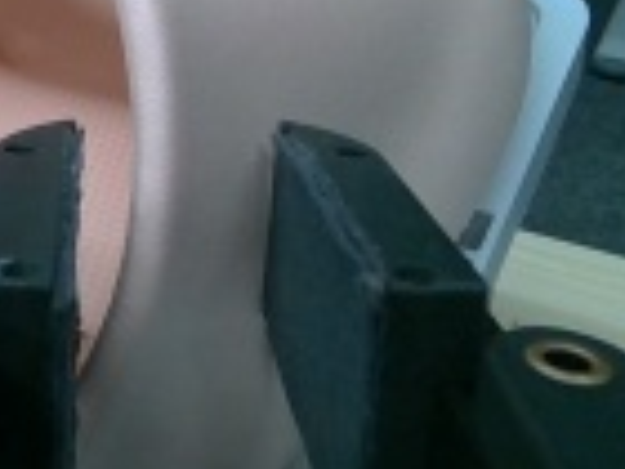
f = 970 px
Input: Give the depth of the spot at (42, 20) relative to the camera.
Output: 6.4 inches
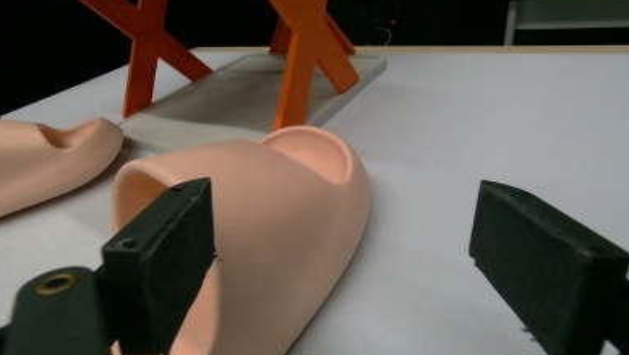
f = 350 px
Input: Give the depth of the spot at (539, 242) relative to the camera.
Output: 2.9 inches
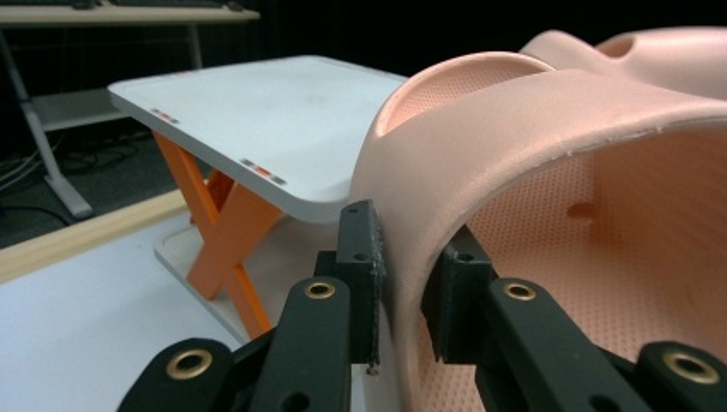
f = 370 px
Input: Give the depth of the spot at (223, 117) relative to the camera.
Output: 10.4 inches
